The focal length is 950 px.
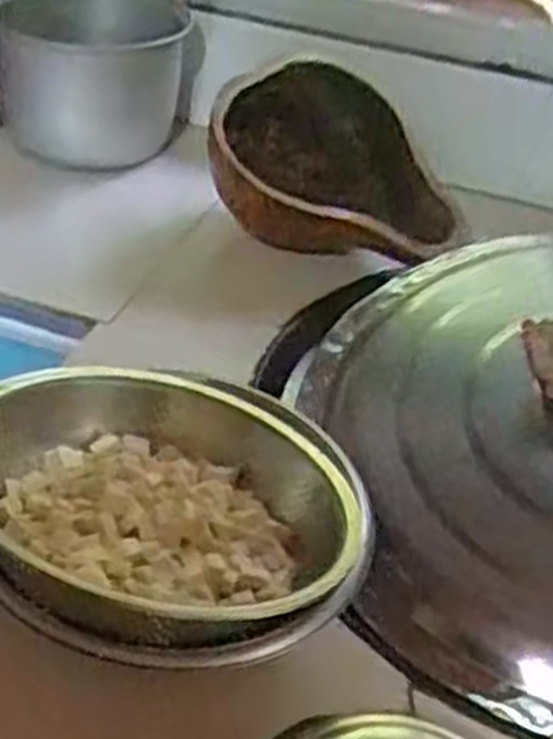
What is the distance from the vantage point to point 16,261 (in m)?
1.109

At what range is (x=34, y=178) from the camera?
3.821ft

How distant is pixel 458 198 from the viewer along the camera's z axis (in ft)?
3.855

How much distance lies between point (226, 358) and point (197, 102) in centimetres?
46.7

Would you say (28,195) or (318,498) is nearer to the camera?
(318,498)

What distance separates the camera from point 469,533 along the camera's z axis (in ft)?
2.458

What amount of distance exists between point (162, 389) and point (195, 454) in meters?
0.058

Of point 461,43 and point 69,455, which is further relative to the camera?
point 461,43

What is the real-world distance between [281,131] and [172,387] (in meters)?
0.443

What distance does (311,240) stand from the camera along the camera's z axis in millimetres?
1058

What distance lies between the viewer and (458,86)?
4.143ft

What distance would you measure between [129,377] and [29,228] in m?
0.450

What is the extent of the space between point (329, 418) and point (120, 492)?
0.229m

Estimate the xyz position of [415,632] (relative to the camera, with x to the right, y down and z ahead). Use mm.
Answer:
(101, 191, 689)

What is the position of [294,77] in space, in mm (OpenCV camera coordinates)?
(14, -297, 1052)

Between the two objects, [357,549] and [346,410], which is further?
[346,410]

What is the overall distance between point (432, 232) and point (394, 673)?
0.540 metres

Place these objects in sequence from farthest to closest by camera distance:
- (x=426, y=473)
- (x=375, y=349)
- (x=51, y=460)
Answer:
(x=375, y=349), (x=426, y=473), (x=51, y=460)

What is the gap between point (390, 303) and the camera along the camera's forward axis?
893mm

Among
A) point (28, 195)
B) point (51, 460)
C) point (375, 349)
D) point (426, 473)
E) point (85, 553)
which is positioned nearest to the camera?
point (85, 553)

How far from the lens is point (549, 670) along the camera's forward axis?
0.667m

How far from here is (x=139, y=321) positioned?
37.43 inches

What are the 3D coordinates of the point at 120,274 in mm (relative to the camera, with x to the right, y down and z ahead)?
(-181, -108, 1112)
